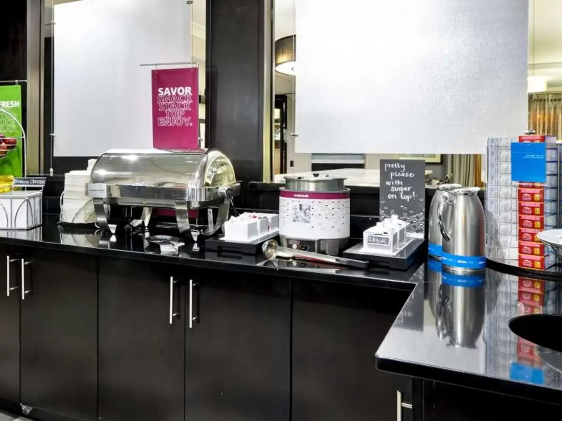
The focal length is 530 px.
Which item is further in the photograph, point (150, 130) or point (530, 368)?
point (150, 130)

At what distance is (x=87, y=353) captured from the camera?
2.33m

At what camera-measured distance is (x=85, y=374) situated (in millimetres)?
2348

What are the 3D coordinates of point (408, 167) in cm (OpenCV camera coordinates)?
(51, -18, 227)

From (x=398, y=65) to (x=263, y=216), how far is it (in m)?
1.01

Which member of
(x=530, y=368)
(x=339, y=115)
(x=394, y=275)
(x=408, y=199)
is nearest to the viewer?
(x=530, y=368)

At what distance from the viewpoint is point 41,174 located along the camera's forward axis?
346 centimetres

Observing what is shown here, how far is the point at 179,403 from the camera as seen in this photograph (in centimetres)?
220

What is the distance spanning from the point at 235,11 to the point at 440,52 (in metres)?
1.08

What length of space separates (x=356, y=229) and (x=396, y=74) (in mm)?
784

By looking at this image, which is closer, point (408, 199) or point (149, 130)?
point (408, 199)

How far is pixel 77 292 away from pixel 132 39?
5.42 feet

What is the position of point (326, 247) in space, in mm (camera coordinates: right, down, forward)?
(171, 144, 2198)

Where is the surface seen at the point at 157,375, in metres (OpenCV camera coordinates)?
(-0.52, 0.69, 2.22)

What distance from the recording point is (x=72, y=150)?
336 cm

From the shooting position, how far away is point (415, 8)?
8.59 feet

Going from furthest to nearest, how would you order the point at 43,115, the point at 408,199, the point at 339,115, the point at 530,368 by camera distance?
the point at 43,115 → the point at 339,115 → the point at 408,199 → the point at 530,368

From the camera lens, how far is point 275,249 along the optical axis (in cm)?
220

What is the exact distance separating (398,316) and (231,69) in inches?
77.5

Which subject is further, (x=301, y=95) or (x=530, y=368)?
(x=301, y=95)

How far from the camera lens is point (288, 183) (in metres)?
2.22

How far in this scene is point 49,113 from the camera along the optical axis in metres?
3.43

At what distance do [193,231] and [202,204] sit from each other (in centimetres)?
16
